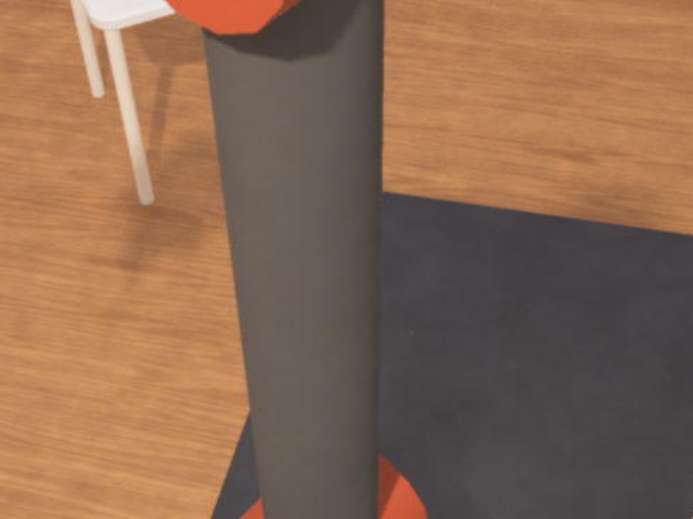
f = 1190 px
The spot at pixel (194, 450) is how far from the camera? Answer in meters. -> 2.00 meters
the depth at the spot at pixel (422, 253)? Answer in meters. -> 1.12 meters
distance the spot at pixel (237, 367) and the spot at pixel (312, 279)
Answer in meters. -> 1.63 meters
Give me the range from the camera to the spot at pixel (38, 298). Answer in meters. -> 2.24 meters
